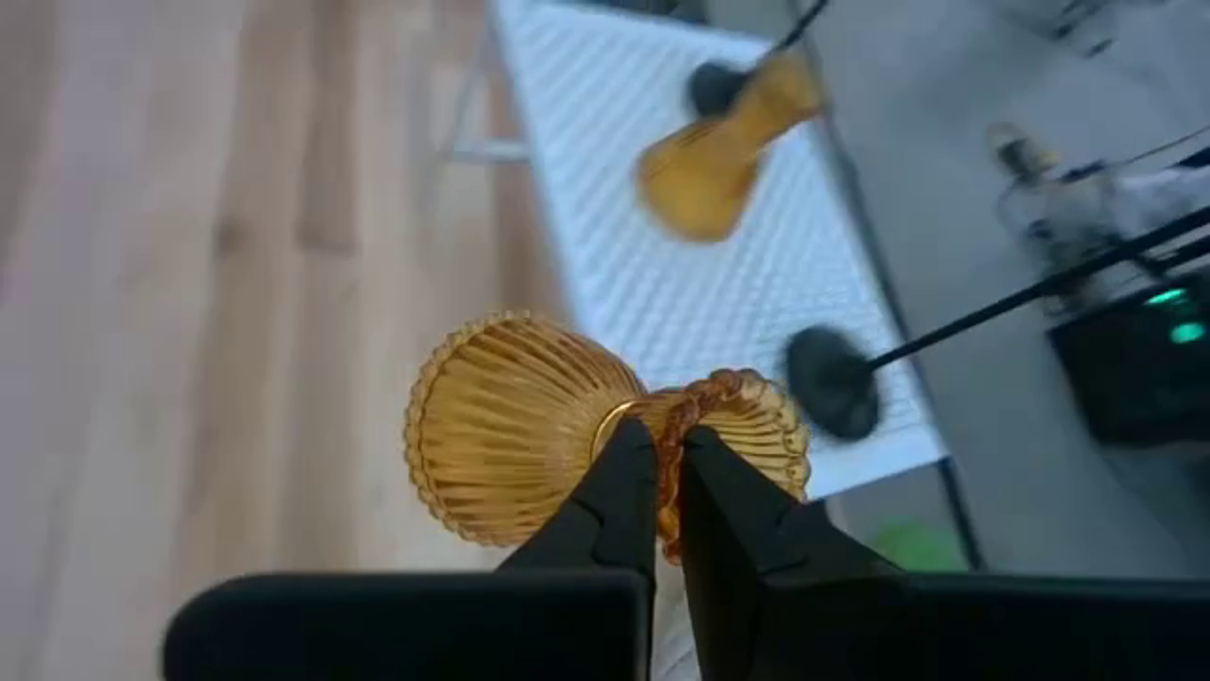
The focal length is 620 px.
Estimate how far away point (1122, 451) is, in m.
2.333
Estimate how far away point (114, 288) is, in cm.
33.3
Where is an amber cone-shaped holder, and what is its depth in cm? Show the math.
Position in the image: (700, 167)
Endpoints: (658, 215), (817, 92)
Apparent size = sqrt((817 - 658)^2 + (215 - 92)^2) = 201 px
Physical size: about 9.9 cm
Distance from the camera = focal length * physical size / apparent size = 620 * 9.9 / 201 = 30.5 cm
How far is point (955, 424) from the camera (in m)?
1.980
